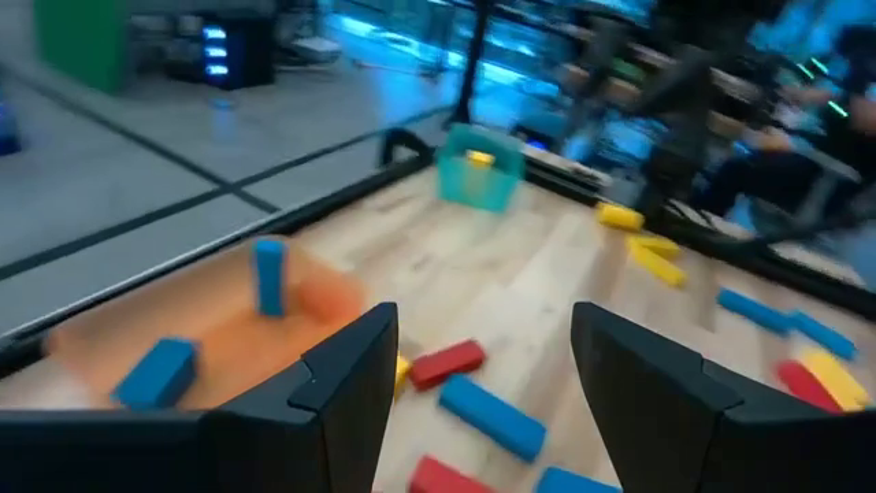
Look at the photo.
Question: How should the gripper move sideways to line up with the blue block at 485,411: to the left or to the right?
Answer: Right.

Question: In the camera's frame, what displacement brings the blue block at 485,411 to where the red block at 460,358 is? Give left/right, up/down and forward/back. Answer in cm.
Answer: Left 1.8 cm, up 3.4 cm and forward 4.4 cm.

